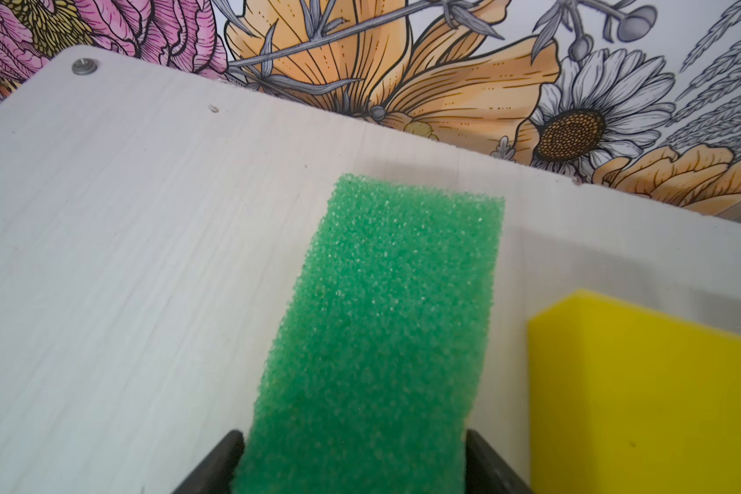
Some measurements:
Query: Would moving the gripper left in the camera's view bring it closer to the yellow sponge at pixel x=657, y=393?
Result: no
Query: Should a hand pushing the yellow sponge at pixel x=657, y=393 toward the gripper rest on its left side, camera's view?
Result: no
